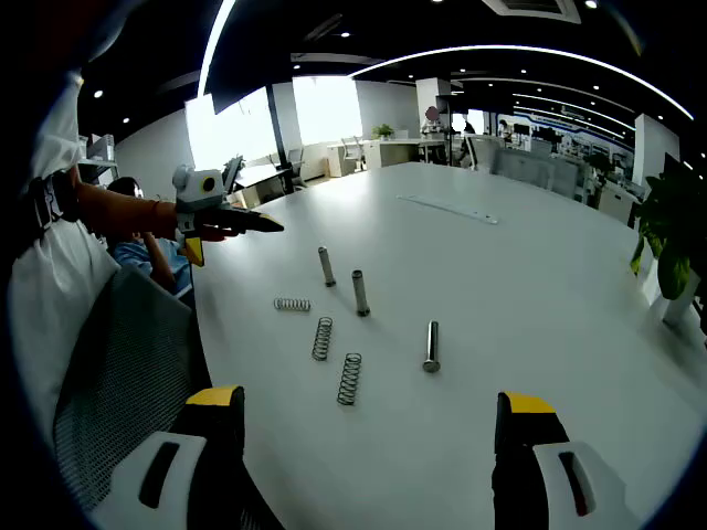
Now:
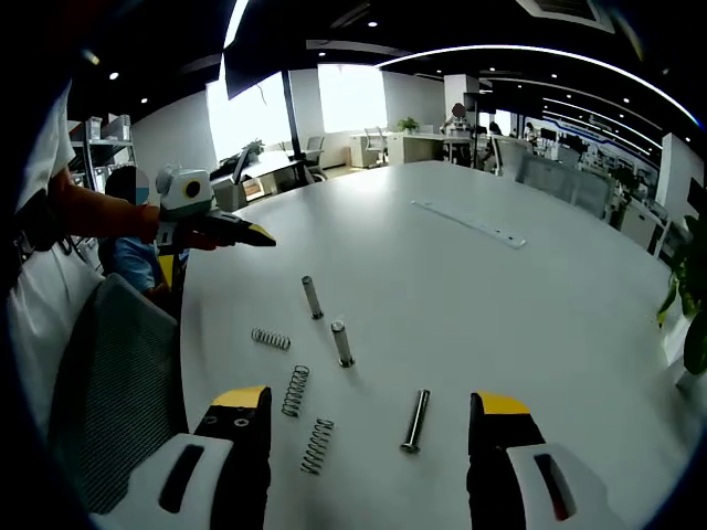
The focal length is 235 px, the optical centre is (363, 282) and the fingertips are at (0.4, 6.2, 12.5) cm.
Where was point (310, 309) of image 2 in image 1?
[324, 277]
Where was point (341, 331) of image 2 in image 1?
[360, 279]
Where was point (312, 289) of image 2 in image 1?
[326, 258]
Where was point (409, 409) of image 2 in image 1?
[423, 338]
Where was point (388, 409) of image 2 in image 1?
[405, 341]
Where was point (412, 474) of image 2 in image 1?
[436, 387]
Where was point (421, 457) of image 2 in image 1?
[441, 373]
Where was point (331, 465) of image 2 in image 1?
[363, 394]
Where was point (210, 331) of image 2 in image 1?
[225, 312]
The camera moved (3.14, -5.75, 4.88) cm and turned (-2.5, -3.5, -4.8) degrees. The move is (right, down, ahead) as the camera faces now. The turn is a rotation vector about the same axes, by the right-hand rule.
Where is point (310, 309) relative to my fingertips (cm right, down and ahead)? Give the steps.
Same point in image 1: (324, 277)
Lens distortion: small
With the camera's turn undone = (324, 277) rotated by (2.5, 3.5, 4.8) degrees = (340, 264)
Shift in y = 264 - 309 = -45 px
Pixels from centre = 264 - 282 = -18 px
Depth = (focal length × move down - pixels from centre × move ahead) / shift = (235 × (-5.75) - (-18) × 4.88) / (-45) = (-1351.25 - (-87.84)) / (-45) = -1263.41 / (-45) = 28.1 cm
Right of the camera = (x - centre x) × depth / focal length = (310 - 363) × 28.1 / 235 = -6.3 cm
Down from the camera = (y - centre y) × depth / focal length = (309 - 282) × 28.1 / 235 = 3.2 cm
Offset = (right, down, depth) - fingertips = (-6.3, 3.2, 28.1) - (0.4, 6.2, 12.5) = (-6.7, -3.0, 15.6) cm
Would closing now pinch that exact spot? no
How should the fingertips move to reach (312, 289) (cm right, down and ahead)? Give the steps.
Same point in image 1: (326, 258)
Lens distortion: small
With the camera's turn undone = (326, 258) rotated by (2.5, 3.5, 4.8) degrees = (343, 245)
Shift in y = 245 - 289 = -44 px
Pixels from centre = 245 - 282 = -37 px
Depth = (focal length × move down - pixels from centre × move ahead) / shift = (235 × (-5.75) - (-37) × 4.88) / (-44) = (-1351.25 - (-180.56)) / (-44) = -1170.69 / (-44) = 26.6 cm
Right of the camera ≈ -6.0 cm
Down from the camera ≈ 0.8 cm
Offset = (right, down, depth) - fingertips = (-6.0, 0.8, 26.6) - (0.4, 6.2, 12.5) = (-6.4, -5.4, 14.1) cm
Would closing now pinch that exact spot? no
